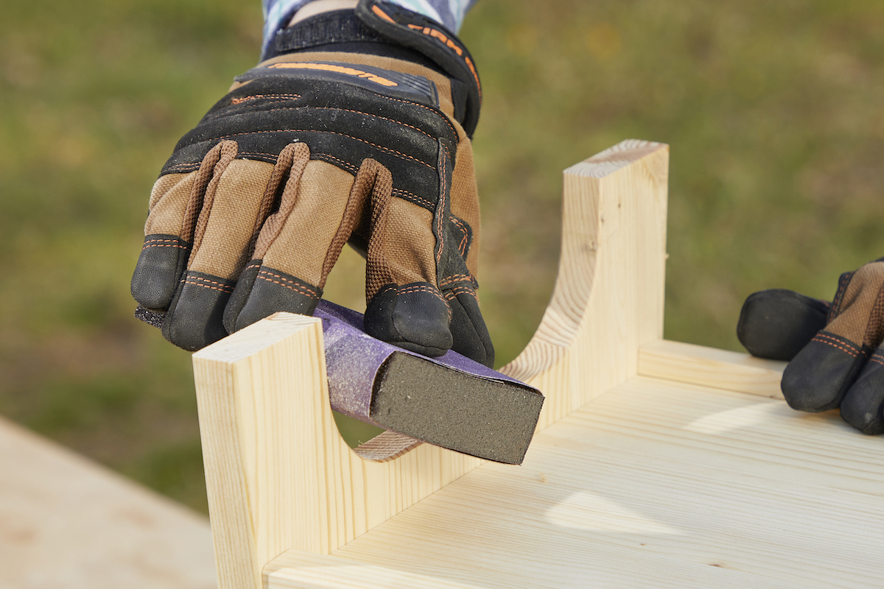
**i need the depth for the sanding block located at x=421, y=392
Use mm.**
391 mm

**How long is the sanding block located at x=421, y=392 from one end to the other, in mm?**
125 mm

